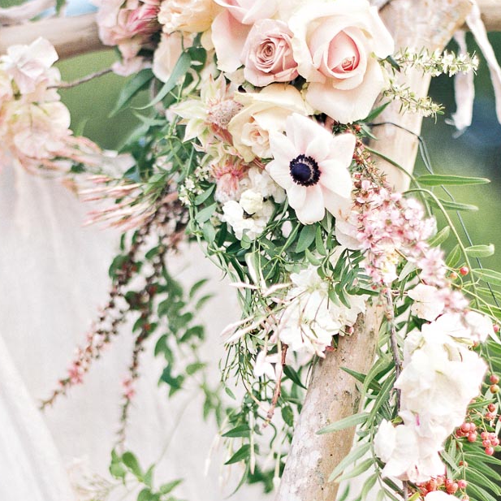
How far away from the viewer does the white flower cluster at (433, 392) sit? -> roughly 874 mm
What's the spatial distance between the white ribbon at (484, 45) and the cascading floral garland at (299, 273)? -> roughly 277 mm
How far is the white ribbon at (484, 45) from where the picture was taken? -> roughly 1118 mm
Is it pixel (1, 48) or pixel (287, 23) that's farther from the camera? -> pixel (1, 48)
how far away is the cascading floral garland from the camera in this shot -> roughly 965 mm
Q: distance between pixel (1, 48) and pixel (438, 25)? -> roughly 349 mm
